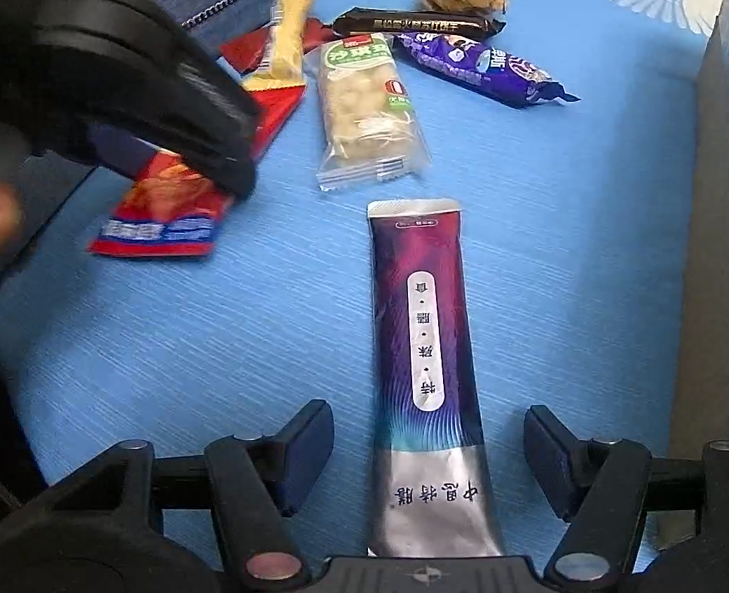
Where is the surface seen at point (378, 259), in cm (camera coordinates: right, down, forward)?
(0.5, -1.5, 20.9)

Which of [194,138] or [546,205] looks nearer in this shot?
[194,138]

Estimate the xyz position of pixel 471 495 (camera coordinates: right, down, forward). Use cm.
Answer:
(3.1, 5.9, 14.5)

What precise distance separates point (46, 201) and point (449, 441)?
23.9 cm

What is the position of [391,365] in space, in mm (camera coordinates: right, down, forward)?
(9, 23, 177)

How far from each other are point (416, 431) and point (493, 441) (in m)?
0.027

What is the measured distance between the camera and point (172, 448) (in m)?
0.172

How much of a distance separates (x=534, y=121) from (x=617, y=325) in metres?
0.140

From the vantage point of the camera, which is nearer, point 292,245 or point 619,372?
point 619,372

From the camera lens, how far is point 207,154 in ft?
0.541

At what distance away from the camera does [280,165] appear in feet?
0.849

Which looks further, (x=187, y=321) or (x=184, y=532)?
(x=187, y=321)

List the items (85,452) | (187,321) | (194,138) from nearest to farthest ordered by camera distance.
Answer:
(194,138)
(85,452)
(187,321)

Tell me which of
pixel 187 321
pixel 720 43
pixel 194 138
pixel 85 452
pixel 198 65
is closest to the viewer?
pixel 198 65

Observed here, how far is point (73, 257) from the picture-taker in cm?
23.0

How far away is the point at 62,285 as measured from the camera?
0.220 meters

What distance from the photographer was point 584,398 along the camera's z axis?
0.564ft

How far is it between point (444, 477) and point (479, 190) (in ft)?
0.464

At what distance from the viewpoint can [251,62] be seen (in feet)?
1.055

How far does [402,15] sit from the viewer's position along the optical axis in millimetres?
321

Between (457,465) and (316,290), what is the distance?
0.296ft

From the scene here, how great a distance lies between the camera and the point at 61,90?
0.105 m

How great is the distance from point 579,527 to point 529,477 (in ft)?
0.327
